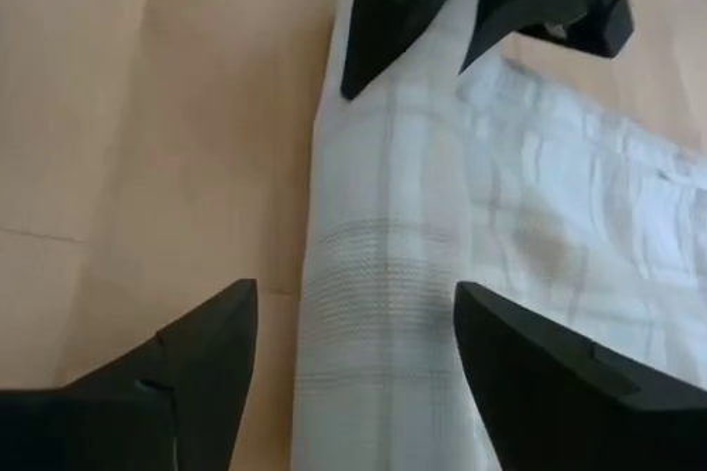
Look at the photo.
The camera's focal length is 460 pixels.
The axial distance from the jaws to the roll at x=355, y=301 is 14 mm.
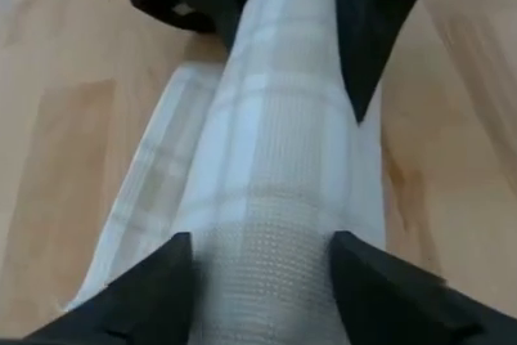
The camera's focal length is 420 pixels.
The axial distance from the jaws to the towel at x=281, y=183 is 12 mm.
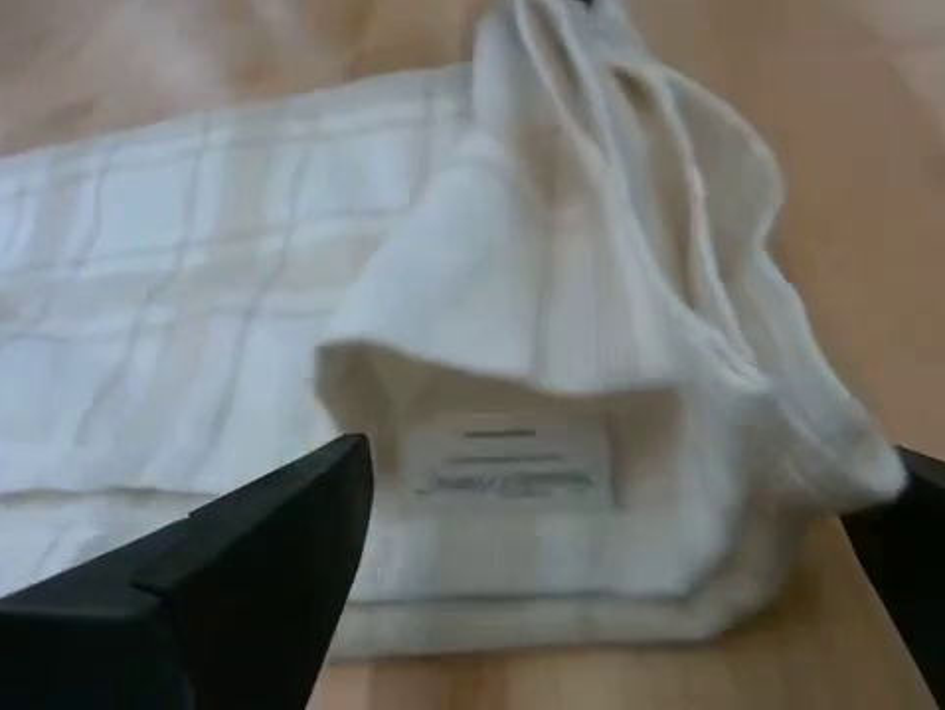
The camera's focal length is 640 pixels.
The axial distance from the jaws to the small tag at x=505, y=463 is 16 mm.
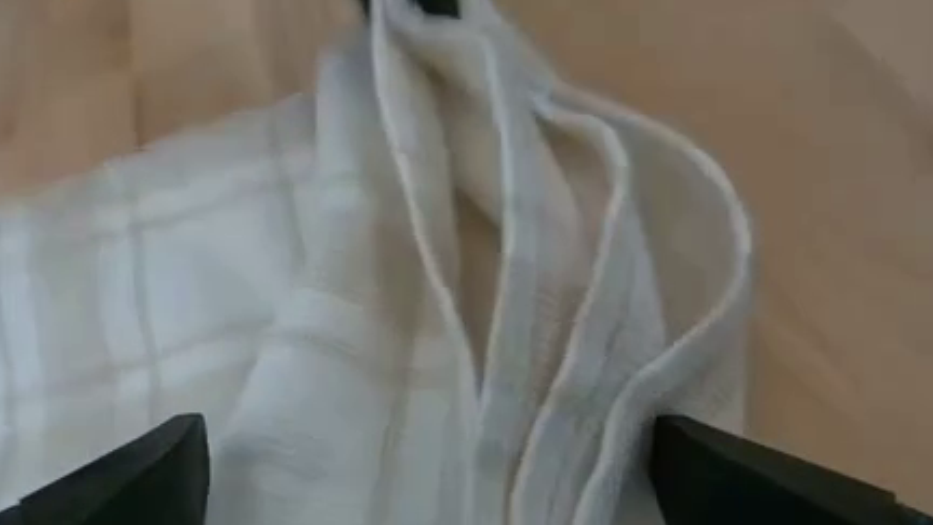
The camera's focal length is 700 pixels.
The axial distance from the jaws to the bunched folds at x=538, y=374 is 17 mm.
